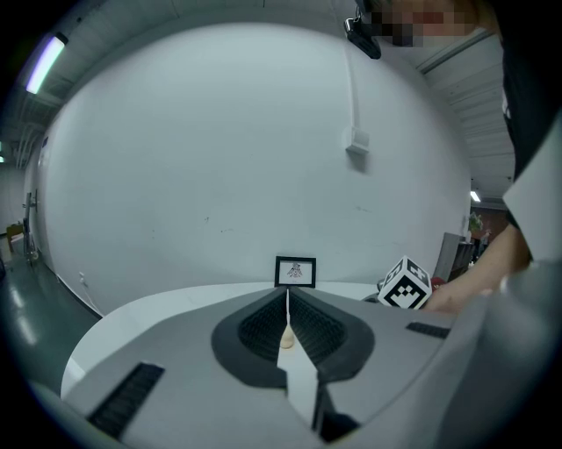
* **nearer item, the surface at (242, 245) vs the surface at (397, 220):** The surface at (242, 245)
* **lens-to-surface at (300, 189) distance:** 454 millimetres
* **camera-to-surface at (375, 180) distance:** 489 millimetres
* **the surface at (242, 245) to the surface at (211, 167) dist:** 299 millimetres
* **d(the surface at (397, 220), the surface at (375, 180)):** 242 millimetres
